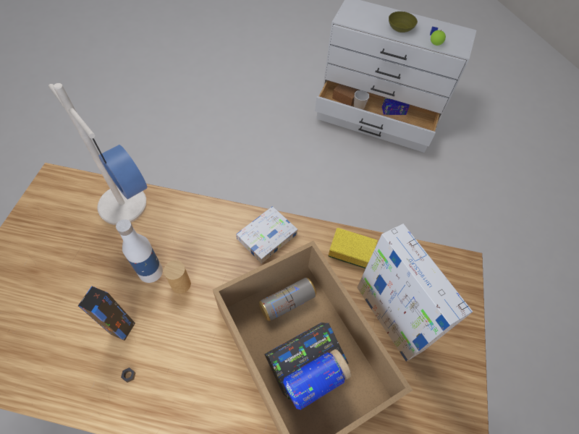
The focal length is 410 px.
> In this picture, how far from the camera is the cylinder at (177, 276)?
around 95.2 centimeters
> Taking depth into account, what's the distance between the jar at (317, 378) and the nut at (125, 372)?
around 43.2 centimeters
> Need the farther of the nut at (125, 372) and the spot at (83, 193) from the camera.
the spot at (83, 193)
